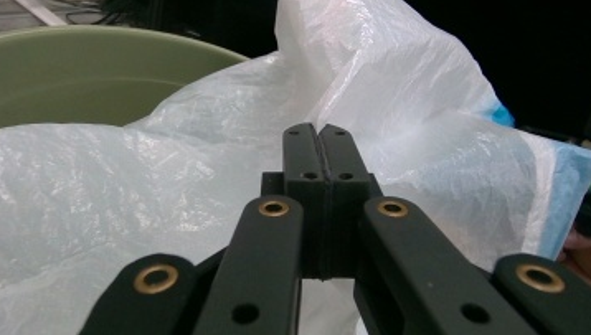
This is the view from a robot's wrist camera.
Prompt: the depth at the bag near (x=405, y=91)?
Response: 15.9 cm.

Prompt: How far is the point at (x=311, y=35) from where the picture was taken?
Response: 16.3 cm.

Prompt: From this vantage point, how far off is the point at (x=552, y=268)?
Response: 6.1 cm.

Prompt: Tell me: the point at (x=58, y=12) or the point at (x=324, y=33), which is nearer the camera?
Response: The point at (x=324, y=33).

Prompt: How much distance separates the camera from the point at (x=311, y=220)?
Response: 8.7 cm.

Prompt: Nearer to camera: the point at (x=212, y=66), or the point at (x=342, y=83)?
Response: The point at (x=342, y=83).

